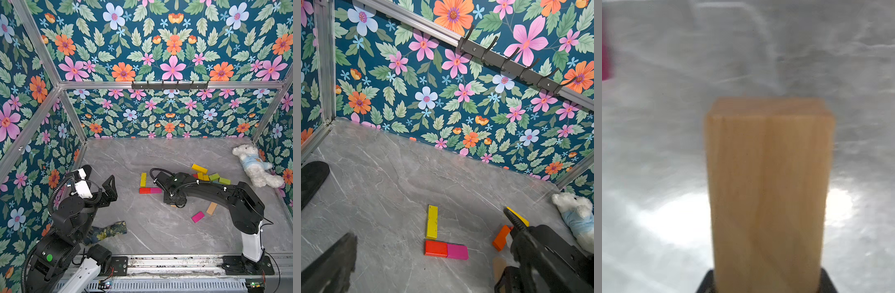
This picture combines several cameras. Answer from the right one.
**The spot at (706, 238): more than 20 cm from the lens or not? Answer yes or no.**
No

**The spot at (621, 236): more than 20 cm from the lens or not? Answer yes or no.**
No

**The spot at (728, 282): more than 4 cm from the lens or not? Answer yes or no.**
Yes

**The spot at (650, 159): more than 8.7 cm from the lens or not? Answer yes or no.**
Yes

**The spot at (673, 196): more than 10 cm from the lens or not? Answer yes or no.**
Yes

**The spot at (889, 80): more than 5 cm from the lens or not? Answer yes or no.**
Yes

